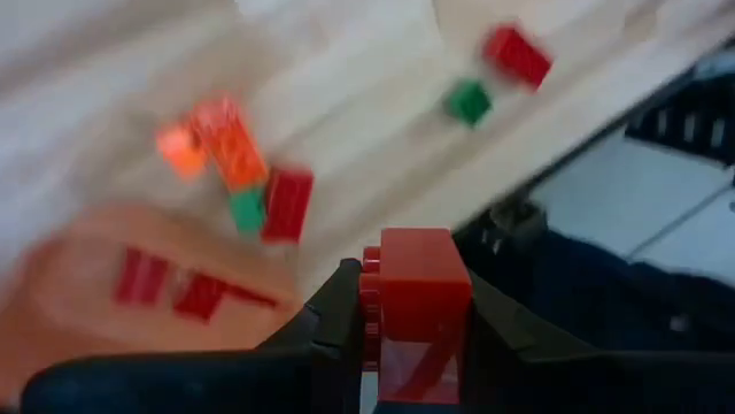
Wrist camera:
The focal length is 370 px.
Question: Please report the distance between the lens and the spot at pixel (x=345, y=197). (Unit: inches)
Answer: 13.6 inches from the camera.

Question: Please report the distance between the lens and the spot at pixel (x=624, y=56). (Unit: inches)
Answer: 16.0 inches from the camera.

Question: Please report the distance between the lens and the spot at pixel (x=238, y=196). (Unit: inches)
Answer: 10.9 inches from the camera.

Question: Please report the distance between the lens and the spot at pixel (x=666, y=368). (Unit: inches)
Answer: 1.4 inches from the camera.

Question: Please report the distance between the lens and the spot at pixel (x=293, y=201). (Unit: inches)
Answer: 11.9 inches from the camera.

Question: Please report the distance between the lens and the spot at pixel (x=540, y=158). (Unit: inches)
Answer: 16.6 inches from the camera.

